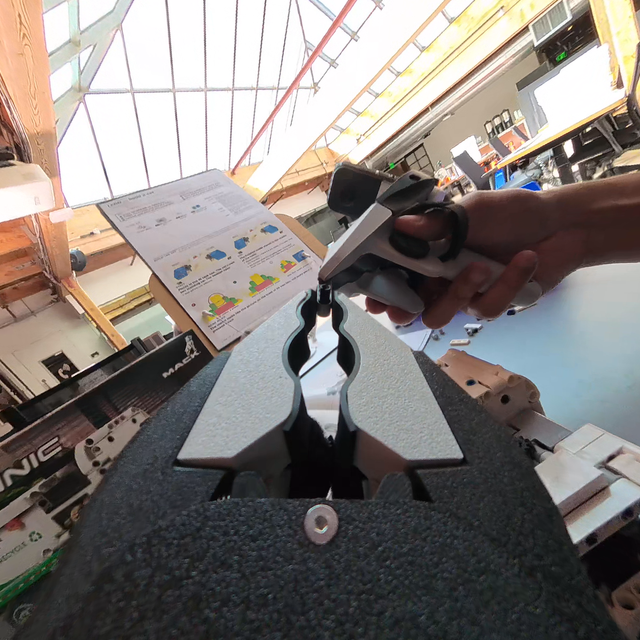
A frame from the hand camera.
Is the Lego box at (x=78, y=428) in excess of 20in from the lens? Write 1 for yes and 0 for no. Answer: 0
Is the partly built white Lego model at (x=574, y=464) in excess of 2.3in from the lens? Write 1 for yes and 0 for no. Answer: 1
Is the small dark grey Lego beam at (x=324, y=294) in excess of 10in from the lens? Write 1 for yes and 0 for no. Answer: 0
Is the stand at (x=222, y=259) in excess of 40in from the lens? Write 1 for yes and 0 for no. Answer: 0
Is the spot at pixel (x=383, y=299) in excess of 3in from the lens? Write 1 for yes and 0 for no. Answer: 1
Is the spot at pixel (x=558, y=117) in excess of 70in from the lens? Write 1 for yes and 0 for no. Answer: 1
